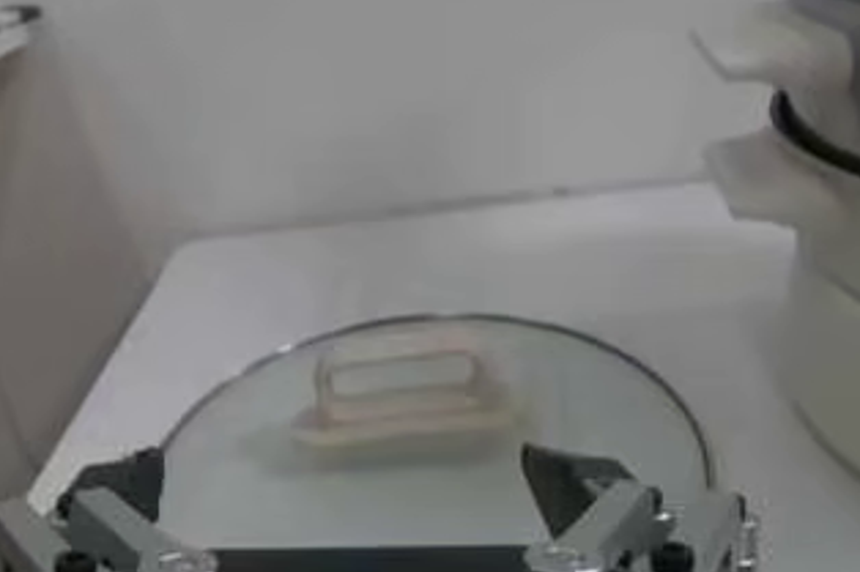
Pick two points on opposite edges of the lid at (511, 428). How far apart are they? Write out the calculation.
Actual size ≈ 28.0 cm
Endpoints: (175, 434), (698, 425)
Size in pixels = √((698 - 175)² + (434 - 425)²) = 523 px
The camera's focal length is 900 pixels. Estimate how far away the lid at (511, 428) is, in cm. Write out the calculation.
Depth = focal length · actual size / size in pixels = 900 · 28.0 / 523 = 48.2 cm
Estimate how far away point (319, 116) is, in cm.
75.0
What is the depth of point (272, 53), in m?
0.736
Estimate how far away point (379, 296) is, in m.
0.635
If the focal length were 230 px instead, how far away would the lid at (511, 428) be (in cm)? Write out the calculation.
Depth = focal length · actual size / size in pixels = 230 · 28.0 / 523 = 12.3 cm
